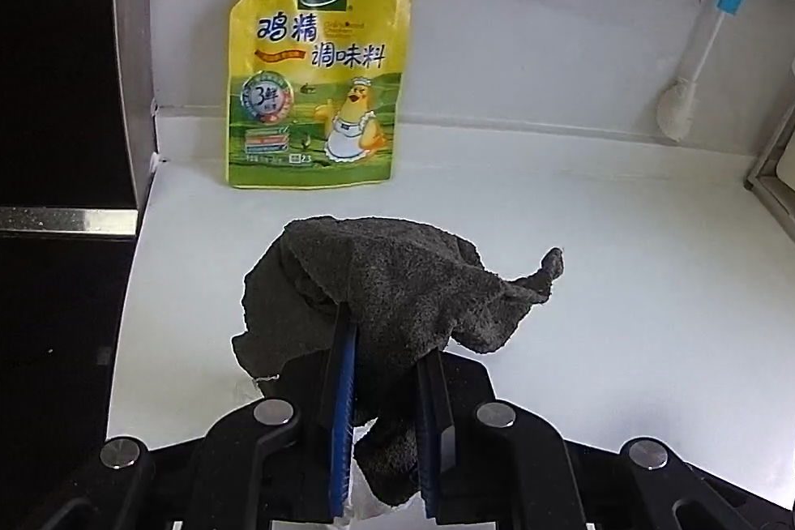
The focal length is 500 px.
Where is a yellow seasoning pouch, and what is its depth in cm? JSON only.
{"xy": [322, 28], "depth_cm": 32.2}
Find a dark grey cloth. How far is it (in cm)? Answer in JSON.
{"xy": [416, 288], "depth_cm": 11.3}
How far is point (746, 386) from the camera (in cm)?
27.8
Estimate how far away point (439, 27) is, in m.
0.35
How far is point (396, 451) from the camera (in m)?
0.10
